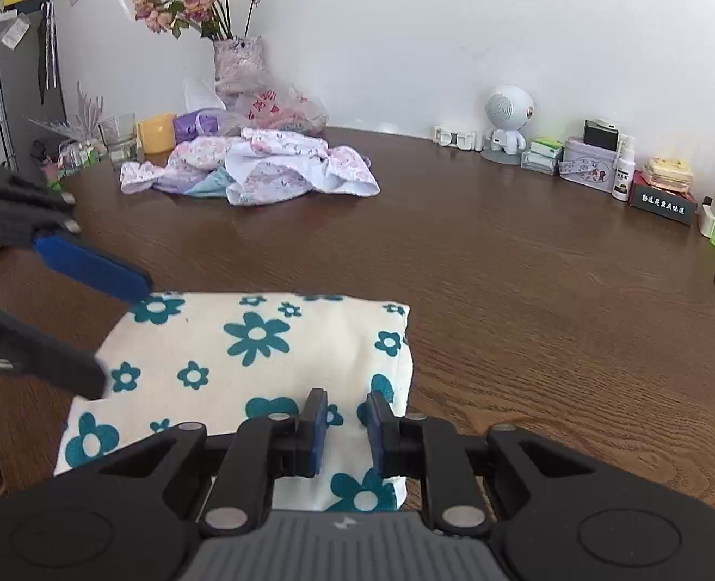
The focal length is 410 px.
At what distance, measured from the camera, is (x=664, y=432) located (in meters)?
0.180

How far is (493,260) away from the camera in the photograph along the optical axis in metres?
0.348

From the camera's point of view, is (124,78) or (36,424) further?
(124,78)

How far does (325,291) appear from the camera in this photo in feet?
1.026

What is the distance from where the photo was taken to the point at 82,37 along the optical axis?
162.3 centimetres

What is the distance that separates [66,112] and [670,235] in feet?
10.859

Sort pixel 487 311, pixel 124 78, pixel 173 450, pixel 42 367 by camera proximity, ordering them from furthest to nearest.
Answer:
pixel 124 78, pixel 487 311, pixel 42 367, pixel 173 450

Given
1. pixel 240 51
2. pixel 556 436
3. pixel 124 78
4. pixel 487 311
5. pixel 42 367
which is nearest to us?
pixel 42 367

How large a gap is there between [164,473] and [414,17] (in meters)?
0.816

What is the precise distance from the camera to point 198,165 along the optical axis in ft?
1.784

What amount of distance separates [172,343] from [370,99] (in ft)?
2.519

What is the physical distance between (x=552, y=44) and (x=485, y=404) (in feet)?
2.020

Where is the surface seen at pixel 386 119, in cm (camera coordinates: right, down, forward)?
(6.1, -35.7, 79.8)

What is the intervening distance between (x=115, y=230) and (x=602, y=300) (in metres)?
0.534

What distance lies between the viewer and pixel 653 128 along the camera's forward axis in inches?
18.89

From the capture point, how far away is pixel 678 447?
0.169 meters

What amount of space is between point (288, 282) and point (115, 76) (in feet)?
6.413

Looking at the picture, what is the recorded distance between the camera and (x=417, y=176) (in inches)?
21.38

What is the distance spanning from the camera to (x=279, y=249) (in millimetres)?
372

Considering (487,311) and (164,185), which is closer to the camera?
(487,311)

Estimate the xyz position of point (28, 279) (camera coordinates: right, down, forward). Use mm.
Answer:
(-380, -16, 356)

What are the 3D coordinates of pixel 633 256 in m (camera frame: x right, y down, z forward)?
(0.290, -0.037, 0.355)

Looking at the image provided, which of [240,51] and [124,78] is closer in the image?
[240,51]
